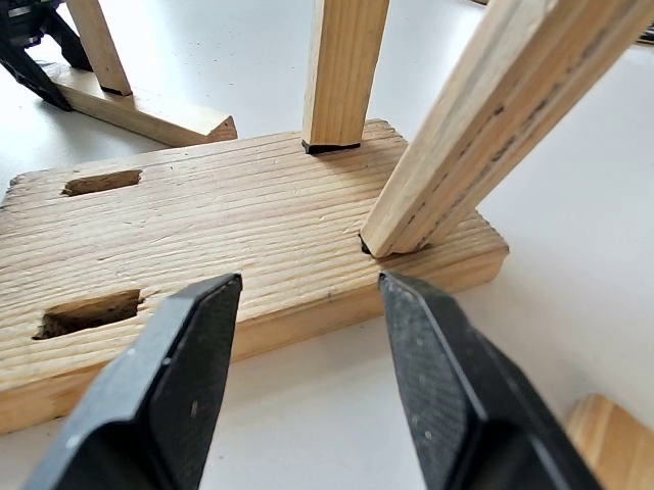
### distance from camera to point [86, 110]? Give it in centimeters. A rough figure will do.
Approximately 26 centimeters

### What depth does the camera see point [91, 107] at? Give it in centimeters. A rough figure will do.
Approximately 25 centimeters

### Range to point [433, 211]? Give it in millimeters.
Approximately 114 millimeters

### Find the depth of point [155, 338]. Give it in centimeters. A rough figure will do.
Approximately 6 centimeters

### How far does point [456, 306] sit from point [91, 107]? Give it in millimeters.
Approximately 312 millimeters

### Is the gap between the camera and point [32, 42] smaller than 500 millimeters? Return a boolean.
True

